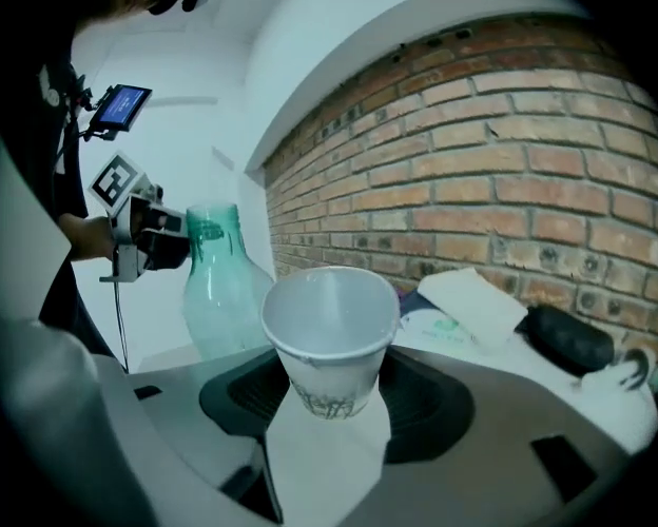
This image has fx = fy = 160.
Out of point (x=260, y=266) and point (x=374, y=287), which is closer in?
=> point (x=374, y=287)
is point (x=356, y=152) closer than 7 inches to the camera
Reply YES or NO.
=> NO.
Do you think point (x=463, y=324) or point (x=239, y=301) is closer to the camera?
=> point (x=239, y=301)
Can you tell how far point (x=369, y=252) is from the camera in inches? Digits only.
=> 17.8
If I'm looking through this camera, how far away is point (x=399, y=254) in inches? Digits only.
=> 14.9
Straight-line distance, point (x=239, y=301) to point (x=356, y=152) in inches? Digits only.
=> 19.0
